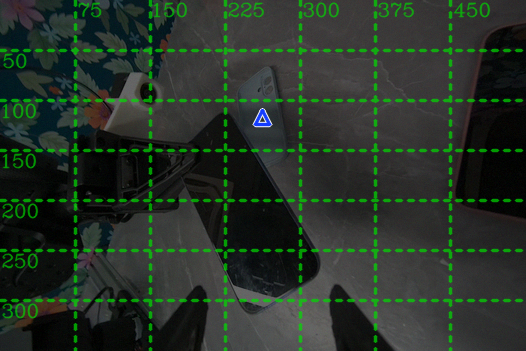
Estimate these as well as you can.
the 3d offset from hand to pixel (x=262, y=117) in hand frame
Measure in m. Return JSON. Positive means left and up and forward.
{"left_m": -0.001, "up_m": 0.021, "forward_m": 0.267}

